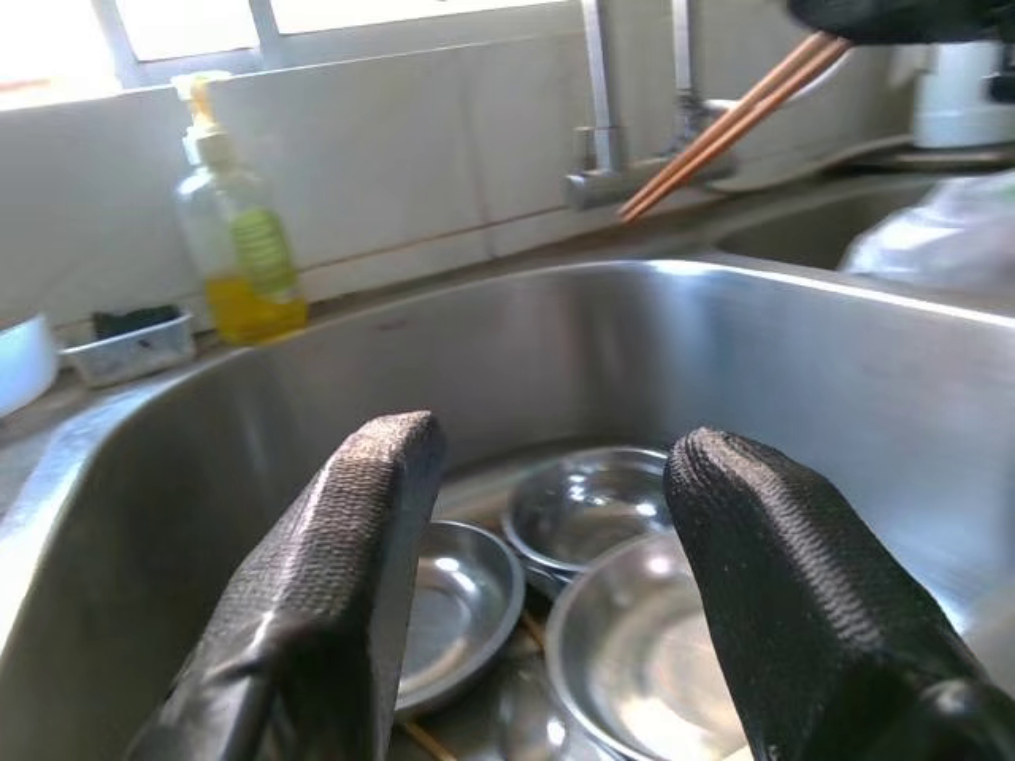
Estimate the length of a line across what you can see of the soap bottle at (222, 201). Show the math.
Actual span ≈ 18.8 cm
Opposite edges: (180, 78), (270, 339)
Span in the image = √((270 - 180)² + (339 - 78)²) = 276 px
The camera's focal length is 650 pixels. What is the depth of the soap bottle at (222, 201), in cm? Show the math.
Depth = focal length × actual span / span in the image = 650 × 18.8 / 276 = 44.3 cm
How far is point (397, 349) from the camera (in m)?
0.536
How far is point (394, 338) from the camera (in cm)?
53.3
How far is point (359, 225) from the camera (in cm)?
55.7
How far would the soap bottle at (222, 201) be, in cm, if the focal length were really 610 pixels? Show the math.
Depth = focal length × actual span / span in the image = 610 × 18.8 / 276 = 41.6 cm
